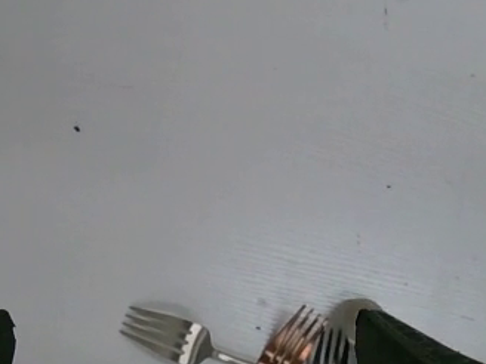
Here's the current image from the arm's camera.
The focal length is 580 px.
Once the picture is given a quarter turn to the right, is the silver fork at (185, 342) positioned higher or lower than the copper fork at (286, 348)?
higher
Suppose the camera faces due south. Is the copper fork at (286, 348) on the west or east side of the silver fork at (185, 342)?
west
